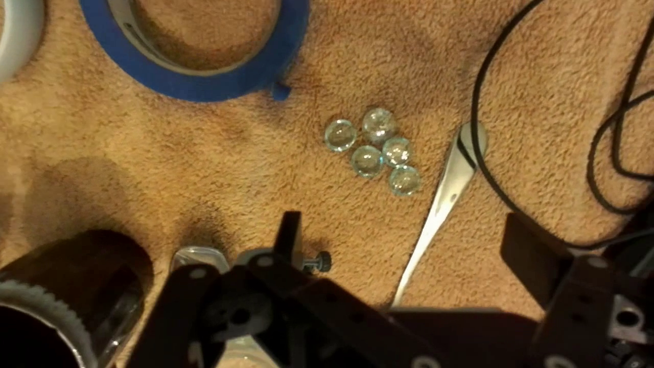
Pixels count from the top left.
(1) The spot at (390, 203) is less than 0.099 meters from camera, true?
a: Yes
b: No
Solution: b
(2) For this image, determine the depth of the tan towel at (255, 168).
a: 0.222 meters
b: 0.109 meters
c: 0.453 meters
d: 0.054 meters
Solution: a
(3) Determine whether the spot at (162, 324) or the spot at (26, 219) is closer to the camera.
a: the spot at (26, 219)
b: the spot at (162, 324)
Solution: b
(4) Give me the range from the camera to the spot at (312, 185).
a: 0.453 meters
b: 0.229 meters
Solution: b
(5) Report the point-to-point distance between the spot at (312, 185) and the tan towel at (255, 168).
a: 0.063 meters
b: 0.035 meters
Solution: b
